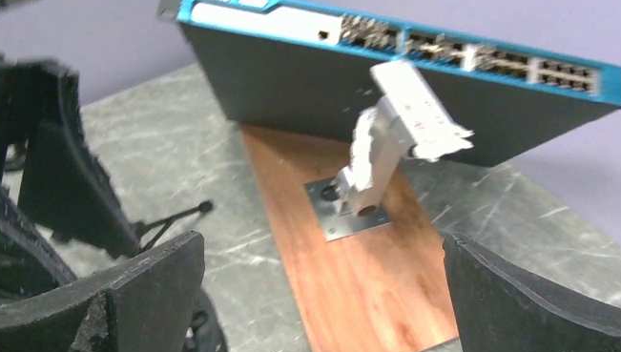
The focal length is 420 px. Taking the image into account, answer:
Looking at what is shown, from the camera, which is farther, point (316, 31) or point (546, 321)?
point (316, 31)

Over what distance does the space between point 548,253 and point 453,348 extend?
221 millimetres

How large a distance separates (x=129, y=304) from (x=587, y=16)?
24.20 inches

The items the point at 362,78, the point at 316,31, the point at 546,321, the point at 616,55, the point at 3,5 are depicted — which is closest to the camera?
the point at 546,321

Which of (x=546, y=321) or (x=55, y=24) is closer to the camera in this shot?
(x=546, y=321)

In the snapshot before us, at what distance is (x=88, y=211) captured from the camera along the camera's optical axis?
0.27 m

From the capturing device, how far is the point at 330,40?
0.39 metres

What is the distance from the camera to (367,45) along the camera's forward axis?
391 mm

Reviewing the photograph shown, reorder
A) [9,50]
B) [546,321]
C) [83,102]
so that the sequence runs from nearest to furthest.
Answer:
[546,321] → [9,50] → [83,102]

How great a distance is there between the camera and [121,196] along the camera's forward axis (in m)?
0.59

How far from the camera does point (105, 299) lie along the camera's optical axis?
9.0cm

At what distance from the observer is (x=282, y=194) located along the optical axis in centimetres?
60.0

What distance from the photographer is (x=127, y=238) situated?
10.68 inches

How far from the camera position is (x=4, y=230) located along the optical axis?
194 millimetres

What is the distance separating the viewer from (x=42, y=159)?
0.26 metres

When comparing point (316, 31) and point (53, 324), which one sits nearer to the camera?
point (53, 324)

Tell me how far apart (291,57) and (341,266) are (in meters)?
0.27

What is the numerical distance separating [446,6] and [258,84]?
0.36 m

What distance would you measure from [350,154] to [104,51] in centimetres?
43.6

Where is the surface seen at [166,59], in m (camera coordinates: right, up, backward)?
(-0.265, 0.214, -0.789)

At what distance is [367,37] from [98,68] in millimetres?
516

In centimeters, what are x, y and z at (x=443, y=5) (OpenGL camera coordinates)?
(21.6, 27.7, -66.5)

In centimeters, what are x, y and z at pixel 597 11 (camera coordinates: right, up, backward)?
(35.9, 20.5, -49.6)
